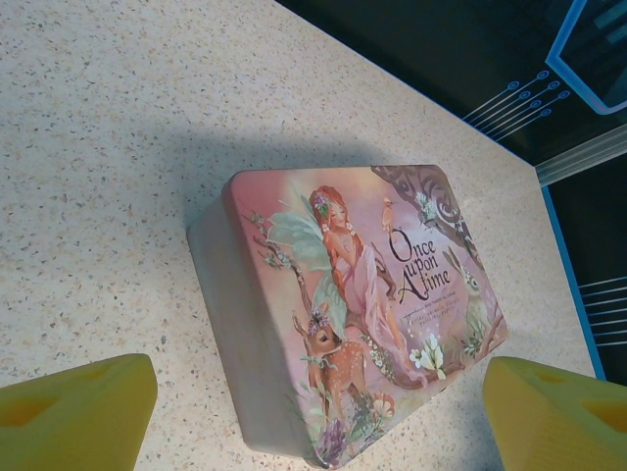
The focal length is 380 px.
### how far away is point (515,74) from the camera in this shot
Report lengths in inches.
23.9 inches

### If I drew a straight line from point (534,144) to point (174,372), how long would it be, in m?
0.795 meters

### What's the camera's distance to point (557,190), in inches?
32.4 inches

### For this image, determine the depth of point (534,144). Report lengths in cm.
76.7 centimeters

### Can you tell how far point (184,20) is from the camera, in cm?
36.4 centimeters

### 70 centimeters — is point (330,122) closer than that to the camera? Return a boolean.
true

